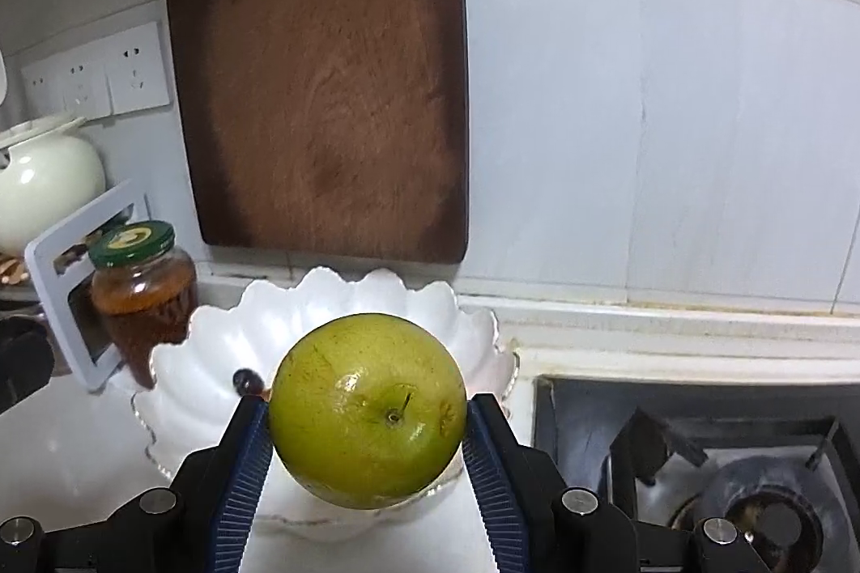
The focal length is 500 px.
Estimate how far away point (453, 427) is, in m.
0.11
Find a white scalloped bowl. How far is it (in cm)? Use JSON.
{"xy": [186, 413], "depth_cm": 37.2}
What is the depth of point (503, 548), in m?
0.08
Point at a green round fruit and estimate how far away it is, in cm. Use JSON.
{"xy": [370, 399], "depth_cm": 10.3}
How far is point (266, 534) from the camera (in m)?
0.30
